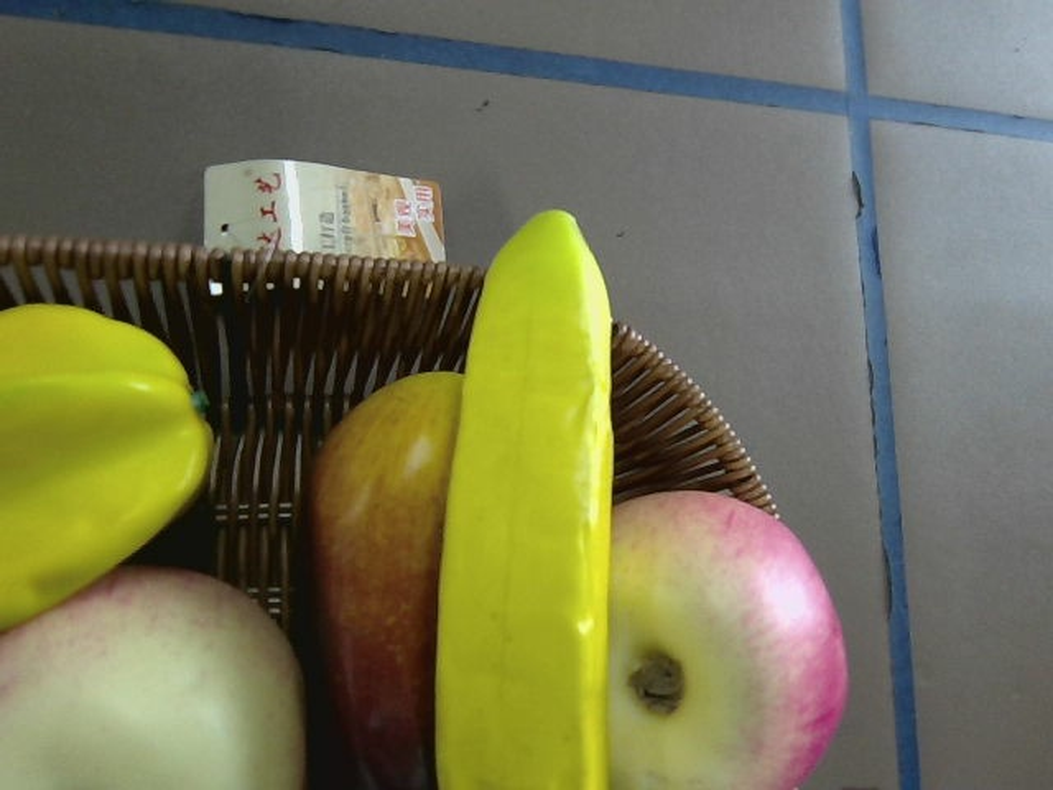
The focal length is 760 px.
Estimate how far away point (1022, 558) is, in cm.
31.8
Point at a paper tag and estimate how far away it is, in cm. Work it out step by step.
Location: (280, 204)
Edges: (204, 200), (441, 216)
Apparent size = √((441 - 204)² + (216 - 200)²) = 238 px
Real size ≈ 7.2 cm
Distance = focal length · real size / apparent size = 760 · 7.2 / 238 = 23.0 cm
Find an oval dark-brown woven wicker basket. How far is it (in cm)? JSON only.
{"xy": [287, 338], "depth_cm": 20.7}
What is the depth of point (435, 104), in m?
0.26
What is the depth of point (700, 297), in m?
0.28
